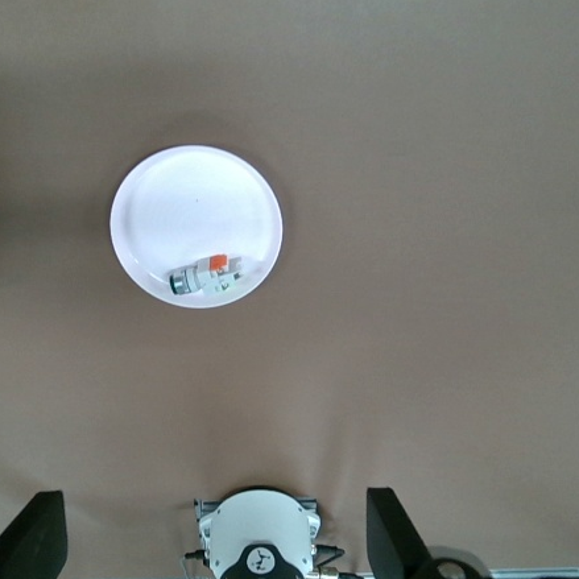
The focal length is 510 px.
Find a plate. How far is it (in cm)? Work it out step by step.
Location: (191, 203)
Edges: (111, 226), (281, 226)
Apparent size = 281 - 111 = 170 px
Real size: about 18.3 cm
Distance = focal length * real size / apparent size = 510 * 18.3 / 170 = 54.9 cm
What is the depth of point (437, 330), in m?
0.636
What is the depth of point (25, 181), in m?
0.538
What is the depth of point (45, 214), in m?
0.555
